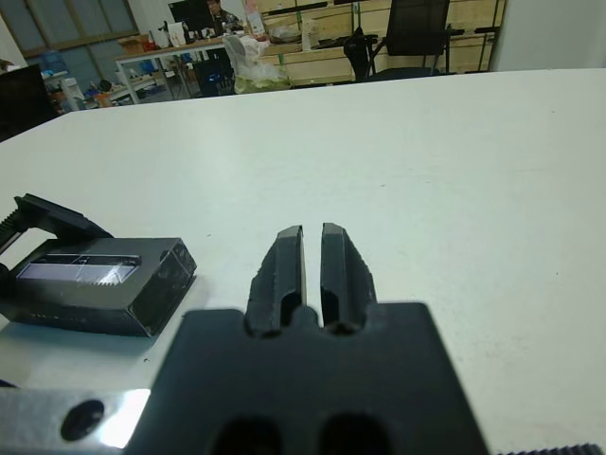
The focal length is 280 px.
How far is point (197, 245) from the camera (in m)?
0.21
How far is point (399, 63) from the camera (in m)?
2.15
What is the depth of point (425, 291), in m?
0.15
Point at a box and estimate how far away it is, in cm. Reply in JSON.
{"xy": [155, 293], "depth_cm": 15.6}
